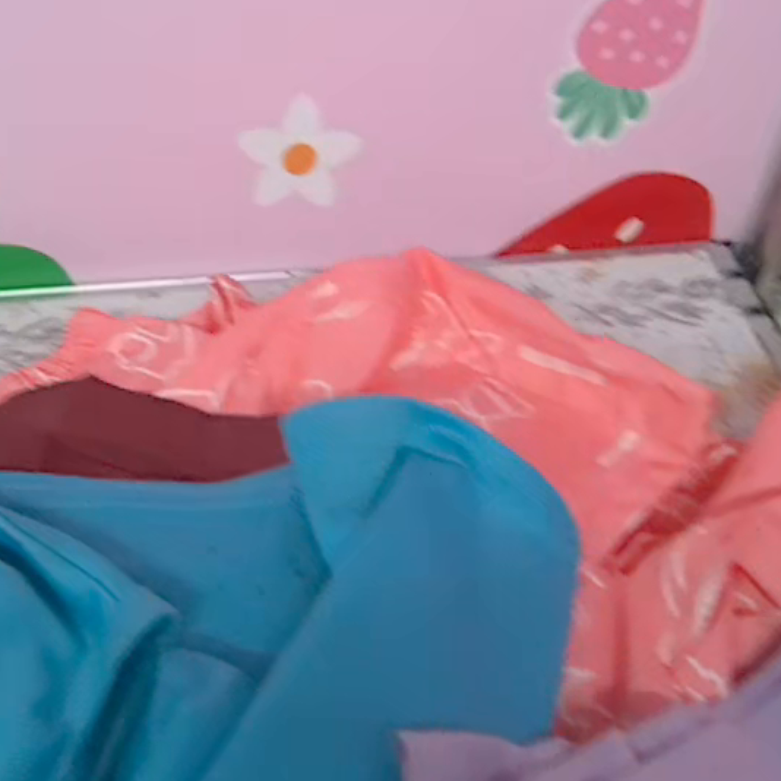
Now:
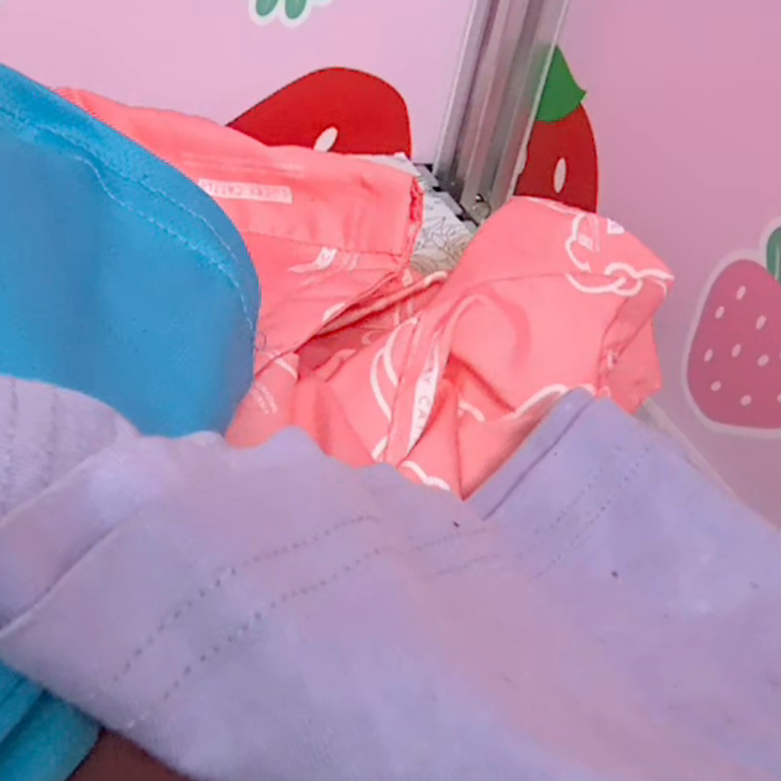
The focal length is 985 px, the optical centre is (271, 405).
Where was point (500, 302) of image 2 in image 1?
[778, 520]
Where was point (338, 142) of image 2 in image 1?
[641, 242]
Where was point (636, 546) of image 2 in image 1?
out of view
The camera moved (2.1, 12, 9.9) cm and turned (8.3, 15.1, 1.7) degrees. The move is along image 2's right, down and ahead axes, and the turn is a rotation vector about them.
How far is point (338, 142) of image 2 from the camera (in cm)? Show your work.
Same point in image 1: (641, 242)
Lens distortion: small, but non-square pixels can throw off triangulation
Estimated depth ≈ 53.1 cm
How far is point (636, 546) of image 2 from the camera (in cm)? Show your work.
Same point in image 1: out of view, so can't triangulate
Estimated depth ≈ 24.7 cm
